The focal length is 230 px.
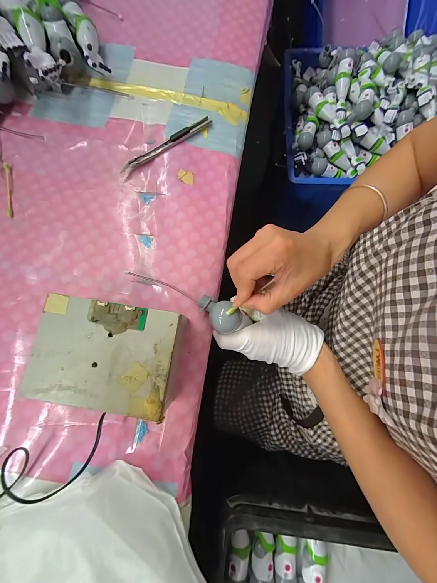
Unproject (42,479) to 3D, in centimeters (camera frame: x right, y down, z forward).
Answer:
(-17.4, 18.6, 22.7)

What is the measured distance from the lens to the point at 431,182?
10.40 inches

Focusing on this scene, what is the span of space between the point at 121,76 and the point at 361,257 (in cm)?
40.9

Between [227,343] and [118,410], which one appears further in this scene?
[227,343]

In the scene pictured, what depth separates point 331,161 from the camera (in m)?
0.561

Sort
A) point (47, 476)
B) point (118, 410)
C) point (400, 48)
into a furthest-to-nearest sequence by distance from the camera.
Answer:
point (400, 48) > point (47, 476) > point (118, 410)

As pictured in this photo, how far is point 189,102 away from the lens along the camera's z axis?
1.036 ft

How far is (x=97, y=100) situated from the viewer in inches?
12.43

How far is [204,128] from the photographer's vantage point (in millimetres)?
307

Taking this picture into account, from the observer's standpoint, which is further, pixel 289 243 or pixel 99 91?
pixel 99 91

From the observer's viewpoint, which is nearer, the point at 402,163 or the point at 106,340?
the point at 106,340

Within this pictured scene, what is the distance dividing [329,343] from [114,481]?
0.946 ft

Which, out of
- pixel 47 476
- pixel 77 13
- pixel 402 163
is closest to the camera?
pixel 47 476

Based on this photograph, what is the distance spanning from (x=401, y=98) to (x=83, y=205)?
2.382 feet

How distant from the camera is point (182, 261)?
0.273 m

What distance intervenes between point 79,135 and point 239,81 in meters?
0.235

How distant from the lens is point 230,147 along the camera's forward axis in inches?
12.25

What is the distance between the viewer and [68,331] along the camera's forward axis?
20.5 cm

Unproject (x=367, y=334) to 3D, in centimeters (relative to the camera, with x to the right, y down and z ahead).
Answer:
(16.1, 4.7, 24.7)

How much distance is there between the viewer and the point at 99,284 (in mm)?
268

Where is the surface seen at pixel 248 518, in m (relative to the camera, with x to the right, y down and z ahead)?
(0.036, 0.275, 0.277)

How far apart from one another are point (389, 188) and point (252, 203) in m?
0.638

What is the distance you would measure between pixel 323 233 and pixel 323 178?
0.405 m
